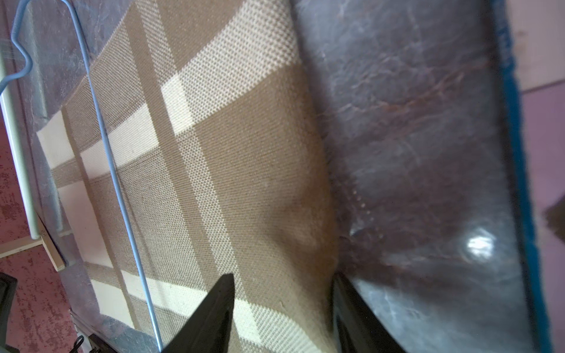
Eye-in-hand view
[request] Determine whether the brown-tan plaid scarf is within 200 mm of the end-effector fingertips. Write 1 for yes and 0 for no.
[reply] 1
